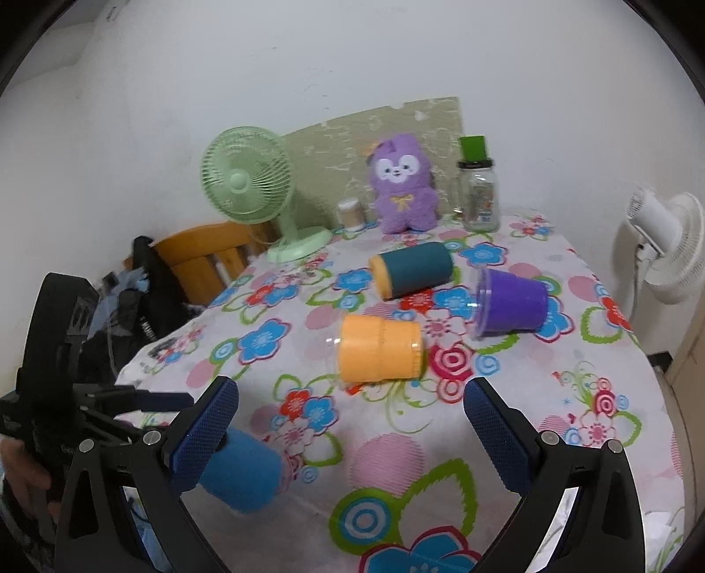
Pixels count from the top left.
Is it false or true that the green fan lies on the side of the orange cup located at (378, 349) opposite the right?
[a] false
[b] true
-> b
Reading the image from right to left, which do you come to first, the purple cup located at (510, 301) or the purple plush toy?
[a] the purple plush toy
[b] the purple cup
-> b
If a detector's box for the purple cup located at (510, 301) landed squarely on the green fan, is the box displaced to the left or right of where it belongs?
[a] left
[b] right
-> a
Were both items moved onto the same ray from the camera without changing their distances, which would be the occluded one, the orange cup located at (378, 349) or the purple plush toy?
[a] the purple plush toy
[b] the orange cup
-> a
If you rescaled a life-size picture of the purple plush toy to the real size of the orange cup located at (378, 349), would it get bigger?
[a] yes
[b] no
-> b
If a label said the orange cup located at (378, 349) is longer than the purple plush toy, would the label be inaccurate?
[a] no
[b] yes
-> b
